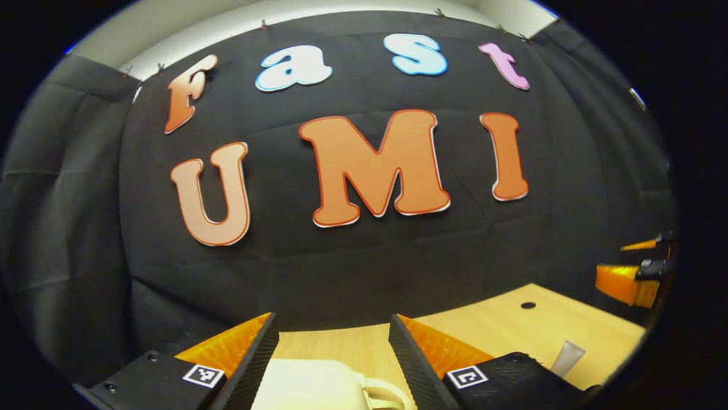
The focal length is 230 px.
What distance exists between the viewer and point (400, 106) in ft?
1.810

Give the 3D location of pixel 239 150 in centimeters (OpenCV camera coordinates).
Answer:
(-33.0, -17.6, 54.1)

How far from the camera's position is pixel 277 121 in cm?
54.7

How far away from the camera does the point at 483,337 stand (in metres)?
0.408

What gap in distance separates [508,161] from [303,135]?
560mm

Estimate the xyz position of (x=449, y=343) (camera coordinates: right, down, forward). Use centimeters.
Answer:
(5.0, 8.2, 9.6)

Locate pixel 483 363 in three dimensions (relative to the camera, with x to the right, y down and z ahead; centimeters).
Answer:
(5.5, 7.3, 6.5)

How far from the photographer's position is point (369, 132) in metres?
0.567

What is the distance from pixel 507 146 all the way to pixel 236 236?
32.00 inches

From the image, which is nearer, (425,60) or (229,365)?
(229,365)

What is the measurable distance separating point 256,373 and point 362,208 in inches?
20.53

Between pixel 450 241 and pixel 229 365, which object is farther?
pixel 450 241

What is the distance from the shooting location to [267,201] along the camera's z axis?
0.568 meters

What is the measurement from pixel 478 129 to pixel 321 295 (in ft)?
2.276

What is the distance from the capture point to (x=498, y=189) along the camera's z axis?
55.8 centimetres

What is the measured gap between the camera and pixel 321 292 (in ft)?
1.975

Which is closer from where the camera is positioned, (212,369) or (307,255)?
(212,369)

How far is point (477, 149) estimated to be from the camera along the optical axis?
55.8 centimetres

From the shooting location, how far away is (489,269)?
594mm

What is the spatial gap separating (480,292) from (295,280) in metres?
0.576

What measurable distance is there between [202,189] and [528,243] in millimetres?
1010
